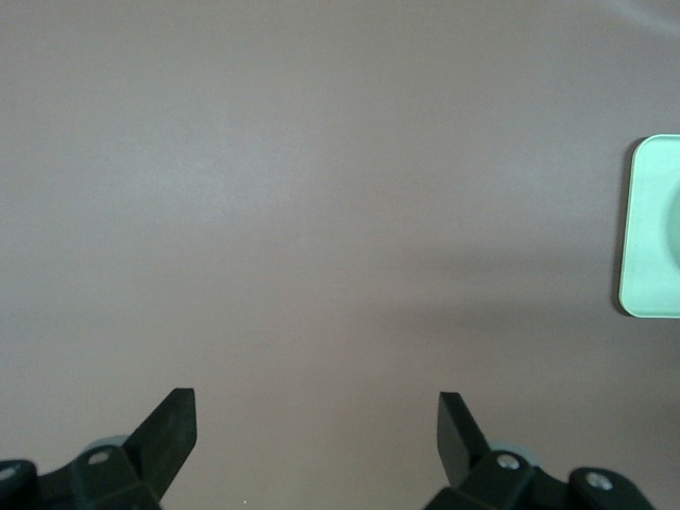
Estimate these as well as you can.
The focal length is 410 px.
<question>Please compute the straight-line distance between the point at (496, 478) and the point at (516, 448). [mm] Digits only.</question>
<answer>637</answer>
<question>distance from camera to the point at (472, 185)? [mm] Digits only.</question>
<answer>602</answer>
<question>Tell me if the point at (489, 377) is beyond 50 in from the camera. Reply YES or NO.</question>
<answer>NO.</answer>
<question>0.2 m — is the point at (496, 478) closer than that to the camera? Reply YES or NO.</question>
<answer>YES.</answer>
